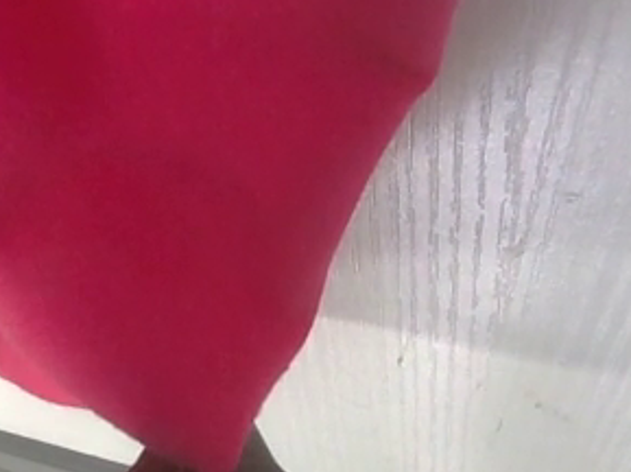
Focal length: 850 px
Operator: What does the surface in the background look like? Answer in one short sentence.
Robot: It is a whitish surface with a streaky wood-grain pattern.
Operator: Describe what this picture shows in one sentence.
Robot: A piece of smooth, reddish-pink fabric fills the left side of the view, narrowing toward the bottom, with a light wood-grained surface beside it.
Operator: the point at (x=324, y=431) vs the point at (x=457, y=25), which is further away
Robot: the point at (x=324, y=431)
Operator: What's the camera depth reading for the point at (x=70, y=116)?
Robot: ~0.108 metres
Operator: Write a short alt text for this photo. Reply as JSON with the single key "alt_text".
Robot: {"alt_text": "Close-up of plain deep pink fabric hanging in front of a pale wood-grain surface"}
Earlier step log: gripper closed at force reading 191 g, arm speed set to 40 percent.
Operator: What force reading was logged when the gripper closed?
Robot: 191 g
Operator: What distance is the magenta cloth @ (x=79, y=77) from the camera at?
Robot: ~0.109 metres
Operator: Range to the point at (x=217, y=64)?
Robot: ~0.107 metres
